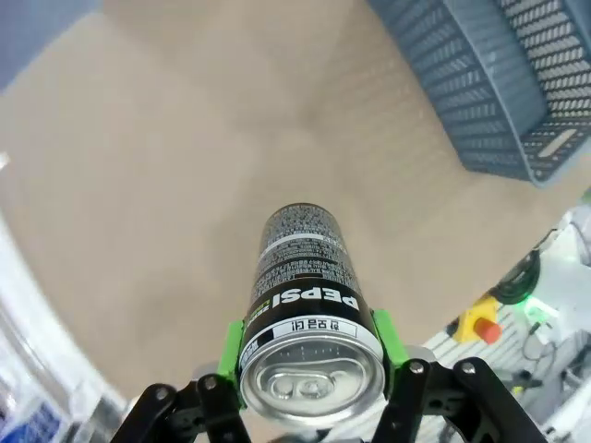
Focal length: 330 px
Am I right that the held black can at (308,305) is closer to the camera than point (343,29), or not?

Yes.

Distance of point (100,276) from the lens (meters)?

Around 0.338 m.

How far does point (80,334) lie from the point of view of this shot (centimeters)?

Around 34.3 cm.

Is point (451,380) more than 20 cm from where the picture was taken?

No.

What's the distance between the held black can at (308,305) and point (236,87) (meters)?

Around 0.285 m.

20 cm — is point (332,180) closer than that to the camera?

No.

